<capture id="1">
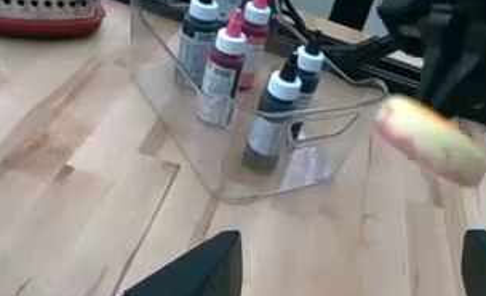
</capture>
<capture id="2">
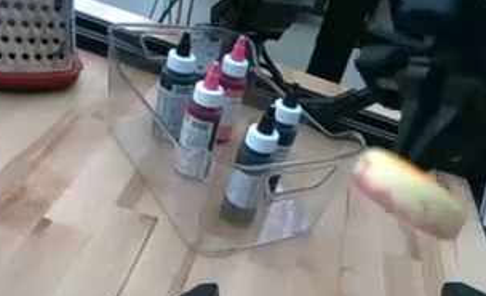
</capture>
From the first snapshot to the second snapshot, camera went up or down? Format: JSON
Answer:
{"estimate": "up"}
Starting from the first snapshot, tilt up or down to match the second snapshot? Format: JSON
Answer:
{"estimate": "up"}
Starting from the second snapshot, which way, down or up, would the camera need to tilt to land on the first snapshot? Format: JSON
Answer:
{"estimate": "down"}
